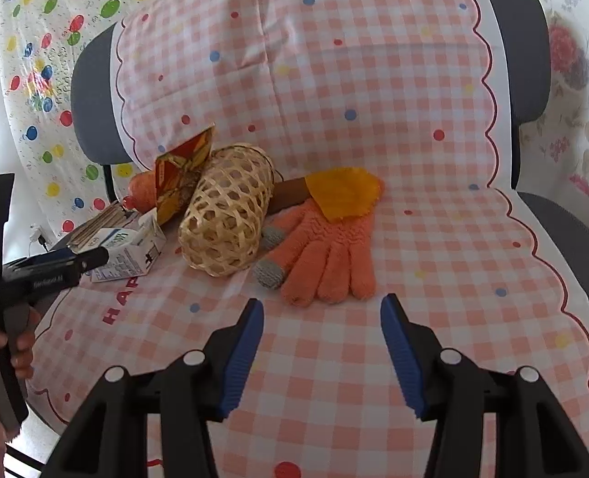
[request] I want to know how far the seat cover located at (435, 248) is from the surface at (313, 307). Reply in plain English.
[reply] In the real scene, the seat cover located at (435, 248) and the surface at (313, 307) are separated by 12.9cm, point to point.
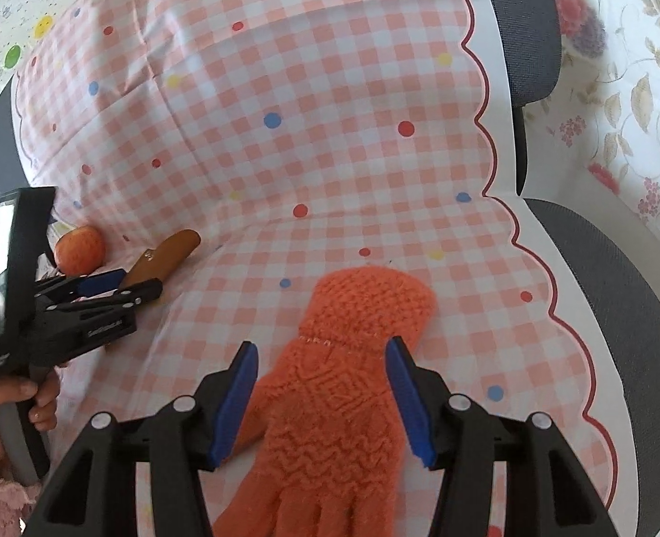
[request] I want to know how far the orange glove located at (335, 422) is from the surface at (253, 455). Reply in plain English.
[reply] In the real scene, the orange glove located at (335, 422) and the surface at (253, 455) are separated by 4.9cm, point to point.
